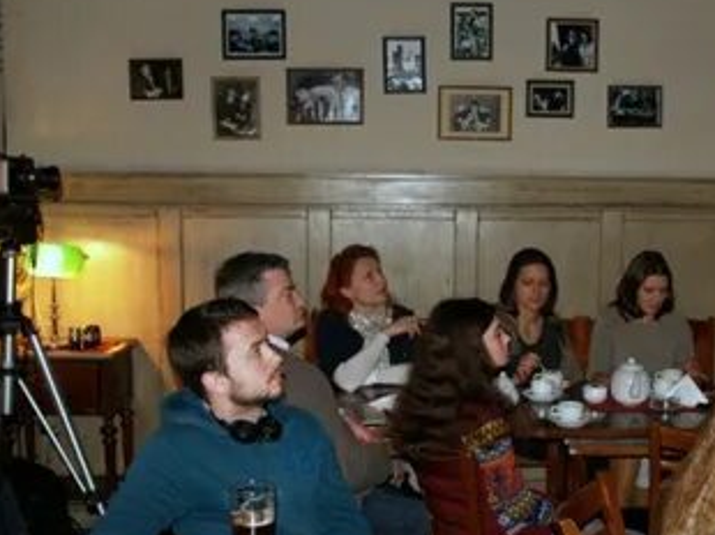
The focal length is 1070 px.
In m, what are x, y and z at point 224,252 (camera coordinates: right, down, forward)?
(-0.66, -0.07, 5.51)

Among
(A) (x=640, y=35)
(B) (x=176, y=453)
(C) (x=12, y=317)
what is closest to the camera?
(B) (x=176, y=453)

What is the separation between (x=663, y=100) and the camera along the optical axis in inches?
211

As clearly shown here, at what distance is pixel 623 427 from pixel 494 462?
0.73 metres

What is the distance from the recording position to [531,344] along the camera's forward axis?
4.38 metres

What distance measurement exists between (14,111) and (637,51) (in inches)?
122

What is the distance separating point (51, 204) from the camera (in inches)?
218

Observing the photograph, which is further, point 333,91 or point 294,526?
point 333,91

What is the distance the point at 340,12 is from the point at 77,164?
1512 mm

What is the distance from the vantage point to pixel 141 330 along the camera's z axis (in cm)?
558

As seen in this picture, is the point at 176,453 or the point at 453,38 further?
the point at 453,38

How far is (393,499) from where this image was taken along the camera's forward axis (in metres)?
3.28

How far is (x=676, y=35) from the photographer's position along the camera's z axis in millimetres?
5340

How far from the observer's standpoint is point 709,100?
17.5ft

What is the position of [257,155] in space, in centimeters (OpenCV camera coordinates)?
(-49, -56, 551)

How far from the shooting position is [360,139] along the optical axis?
5.46 metres

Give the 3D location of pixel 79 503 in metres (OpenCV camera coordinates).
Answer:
(-1.32, 1.14, 5.24)

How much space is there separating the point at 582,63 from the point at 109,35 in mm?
2343

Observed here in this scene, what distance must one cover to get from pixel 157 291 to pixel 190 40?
1.26 meters

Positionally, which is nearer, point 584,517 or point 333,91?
point 584,517

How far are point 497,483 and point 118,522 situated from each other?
104 cm

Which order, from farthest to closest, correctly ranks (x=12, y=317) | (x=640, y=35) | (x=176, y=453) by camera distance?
(x=640, y=35), (x=12, y=317), (x=176, y=453)

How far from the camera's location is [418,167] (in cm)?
544
